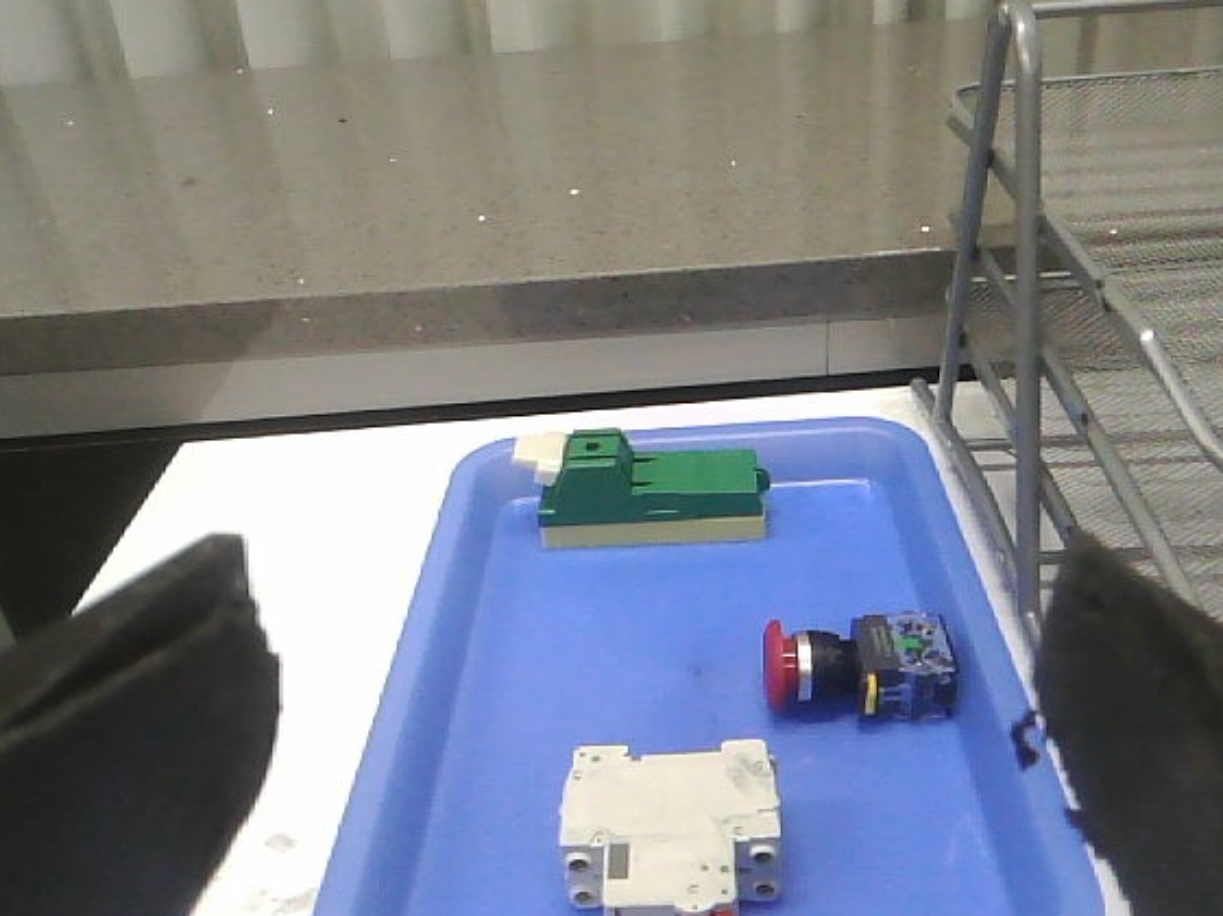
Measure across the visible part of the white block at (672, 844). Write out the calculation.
Actual size ≈ 7.4 cm
Edge pixels: (561, 844), (781, 844)
Apparent size = 781 − 561 = 220 px
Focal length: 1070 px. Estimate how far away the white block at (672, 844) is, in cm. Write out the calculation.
Distance = focal length × actual size ÷ apparent size = 1070 × 7.4 ÷ 220 = 36.0 cm
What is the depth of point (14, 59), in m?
1.176
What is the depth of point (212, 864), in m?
0.088
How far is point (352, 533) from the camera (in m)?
0.587
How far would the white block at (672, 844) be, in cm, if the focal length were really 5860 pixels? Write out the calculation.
Distance = focal length × actual size ÷ apparent size = 5860 × 7.4 ÷ 220 = 197.1 cm
